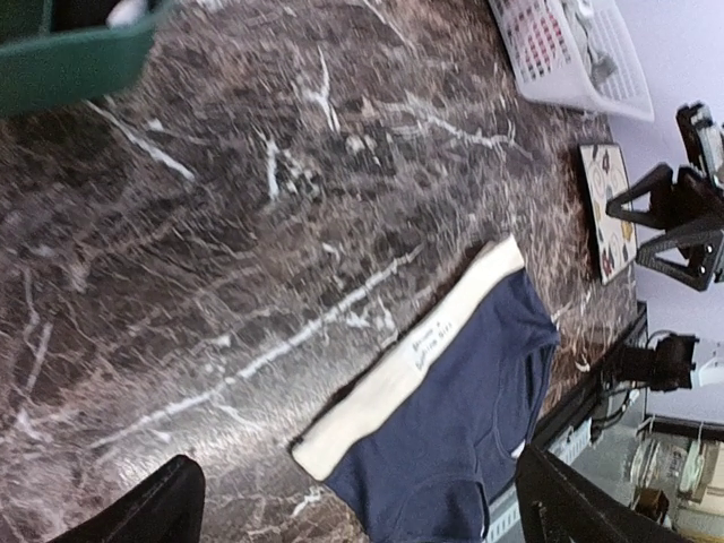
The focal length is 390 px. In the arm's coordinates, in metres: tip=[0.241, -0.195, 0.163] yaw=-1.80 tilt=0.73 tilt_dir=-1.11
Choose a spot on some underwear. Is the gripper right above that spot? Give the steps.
Underwear: at (419, 447)
Spot straight below the gripper: (214, 369)
Gap right in the image ≈ 0.158 m
Gap up in the image ≈ -0.086 m
Image right, in the arm's axes = (cos(yaw), sin(yaw)) = (cos(-1.80), sin(-1.80)) = (-0.227, -0.974)
Image up, in the arm's axes = (-sin(yaw), cos(yaw)) = (0.974, -0.227)
Move = gap right · image right + gap up · image up = 0.158 · (-0.227, -0.974) + (-0.086) · (0.974, -0.227) = (-0.120, -0.134) m
Target = tip + move = (0.241, -0.195) + (-0.120, -0.134) = (0.121, -0.329) m
Distance to move = √((-0.120)² + (-0.134)²) = 0.180 m
Lined up (within 0.02 m)? 0.180 ≥ 0.02, so no
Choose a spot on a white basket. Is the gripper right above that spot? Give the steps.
White basket: at (551, 76)
Spot straight below the gripper: (214, 369)
Gap right in the image ≈ 0.322 m
Gap up in the image ≈ 0.271 m
Image right, in the arm's axes = (cos(yaw), sin(yaw)) = (cos(-1.80), sin(-1.80)) = (-0.227, -0.974)
Image up, in the arm's axes = (-sin(yaw), cos(yaw)) = (0.974, -0.227)
Move = gap right · image right + gap up · image up = 0.322 · (-0.227, -0.974) + 0.271 · (0.974, -0.227) = (0.191, -0.375) m
Target = tip + move = (0.241, -0.195) + (0.191, -0.375) = (0.432, -0.570) m
Distance to move = √(0.191² + (-0.375)²) = 0.421 m
Lined up (within 0.02 m)? 0.421 ≥ 0.02, so no
